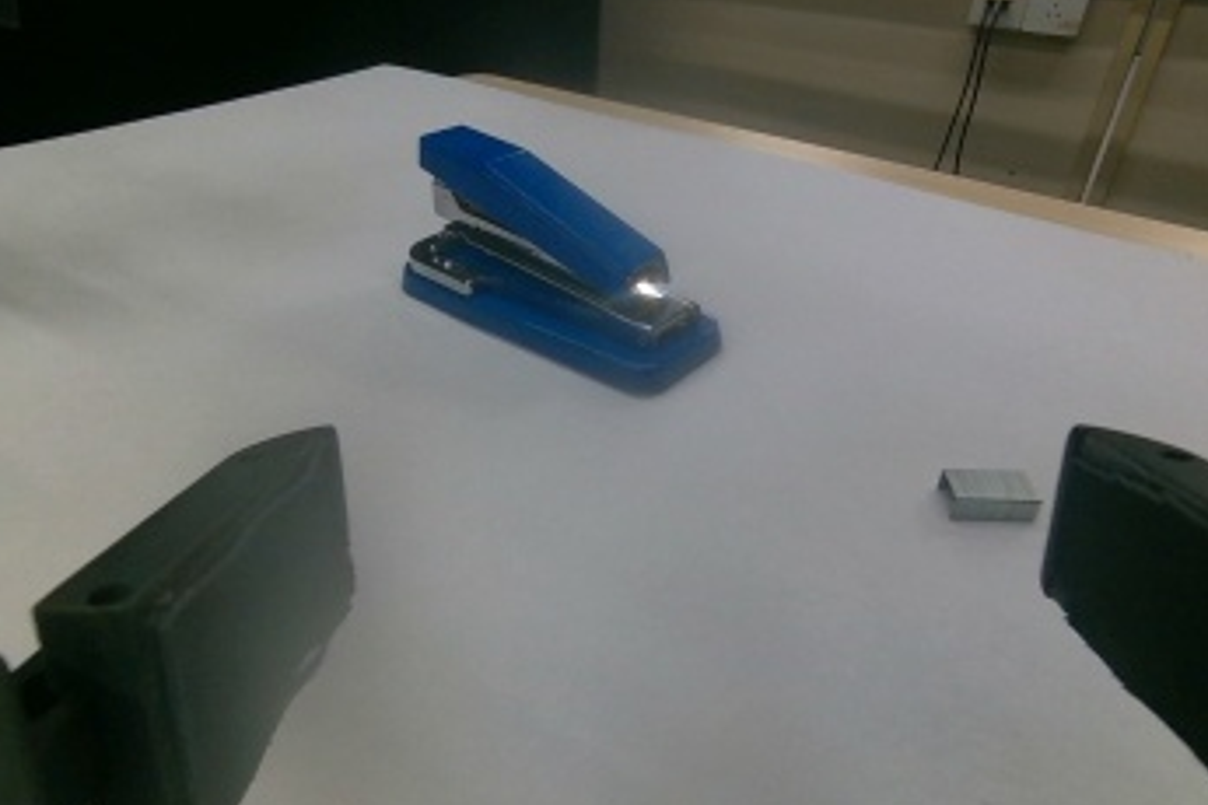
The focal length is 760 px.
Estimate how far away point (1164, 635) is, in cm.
7.3
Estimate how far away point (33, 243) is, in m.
0.352
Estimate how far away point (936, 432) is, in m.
0.243
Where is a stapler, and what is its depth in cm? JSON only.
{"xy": [537, 267], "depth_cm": 28.3}
